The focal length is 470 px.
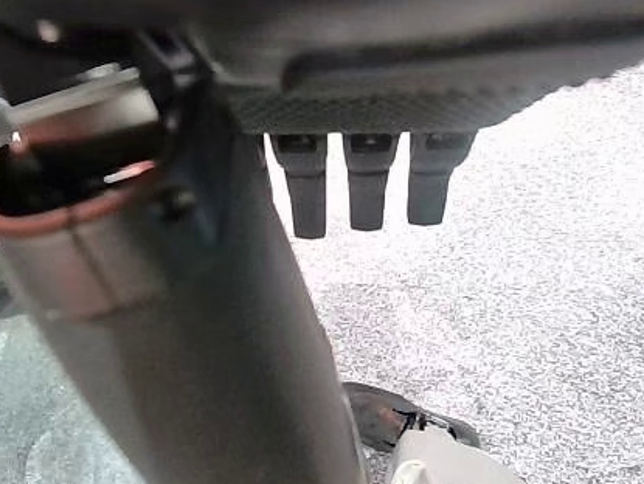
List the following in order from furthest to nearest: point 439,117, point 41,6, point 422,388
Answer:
point 422,388
point 439,117
point 41,6

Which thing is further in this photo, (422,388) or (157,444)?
(422,388)

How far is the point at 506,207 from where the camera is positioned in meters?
0.622

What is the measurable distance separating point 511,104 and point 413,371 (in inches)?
21.70

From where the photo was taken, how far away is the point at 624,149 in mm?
624

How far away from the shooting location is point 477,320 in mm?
588

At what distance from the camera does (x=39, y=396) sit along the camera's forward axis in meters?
0.643

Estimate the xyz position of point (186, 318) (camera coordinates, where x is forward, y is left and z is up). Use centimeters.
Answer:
(6.1, 1.8, -1.0)

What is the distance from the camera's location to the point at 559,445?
541 millimetres

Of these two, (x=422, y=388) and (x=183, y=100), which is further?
(x=422, y=388)

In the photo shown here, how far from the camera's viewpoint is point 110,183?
0.058 m

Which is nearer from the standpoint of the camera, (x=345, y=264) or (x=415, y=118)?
(x=415, y=118)

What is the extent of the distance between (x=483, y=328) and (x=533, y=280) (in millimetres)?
89

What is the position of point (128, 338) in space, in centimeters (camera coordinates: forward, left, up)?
(6.0, 2.5, -1.3)

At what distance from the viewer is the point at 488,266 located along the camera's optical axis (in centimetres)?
60.5

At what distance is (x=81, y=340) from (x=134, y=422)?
0.016m

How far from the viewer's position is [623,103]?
64.4 centimetres

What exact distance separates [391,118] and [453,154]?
0.047 m

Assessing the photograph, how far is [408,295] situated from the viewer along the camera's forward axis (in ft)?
1.999

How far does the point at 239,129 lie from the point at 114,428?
4.8 cm

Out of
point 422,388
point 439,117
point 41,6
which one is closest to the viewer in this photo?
point 41,6

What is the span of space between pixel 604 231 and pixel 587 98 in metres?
0.193

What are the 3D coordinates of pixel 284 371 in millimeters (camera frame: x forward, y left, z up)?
(74, 6, -21)
